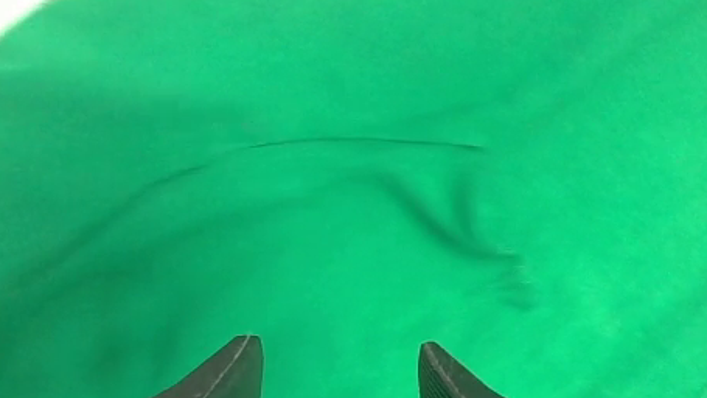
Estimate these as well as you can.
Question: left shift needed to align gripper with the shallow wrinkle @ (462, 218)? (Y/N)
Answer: N

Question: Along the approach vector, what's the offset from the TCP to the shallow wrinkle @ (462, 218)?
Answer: 8.7 centimeters

